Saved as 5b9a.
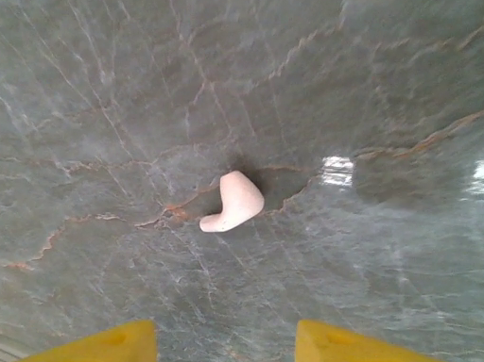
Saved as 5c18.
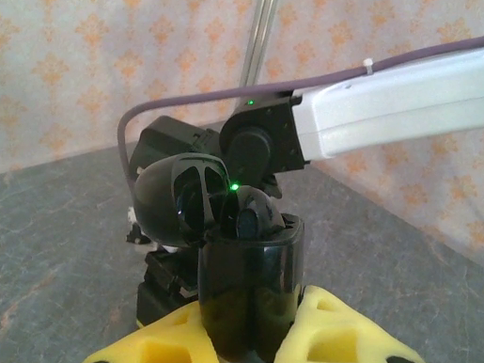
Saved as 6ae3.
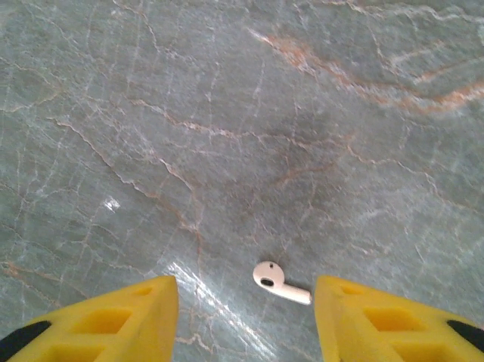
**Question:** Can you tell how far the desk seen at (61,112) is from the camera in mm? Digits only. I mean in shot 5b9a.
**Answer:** 143

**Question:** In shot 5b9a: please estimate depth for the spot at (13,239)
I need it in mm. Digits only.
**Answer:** 223

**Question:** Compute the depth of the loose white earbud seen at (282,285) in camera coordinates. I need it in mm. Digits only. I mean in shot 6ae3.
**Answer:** 148

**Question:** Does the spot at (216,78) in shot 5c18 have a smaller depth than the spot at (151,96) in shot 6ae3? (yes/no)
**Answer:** No

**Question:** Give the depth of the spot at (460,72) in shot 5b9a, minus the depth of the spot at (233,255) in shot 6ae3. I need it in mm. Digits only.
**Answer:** -74

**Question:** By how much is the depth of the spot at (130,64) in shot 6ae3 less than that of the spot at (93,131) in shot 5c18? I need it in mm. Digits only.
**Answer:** 560

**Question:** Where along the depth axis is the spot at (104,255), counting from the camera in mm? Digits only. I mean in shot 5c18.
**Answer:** 506

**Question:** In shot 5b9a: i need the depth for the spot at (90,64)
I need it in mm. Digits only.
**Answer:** 125

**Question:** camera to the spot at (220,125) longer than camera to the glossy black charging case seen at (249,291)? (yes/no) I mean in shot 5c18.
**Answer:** Yes

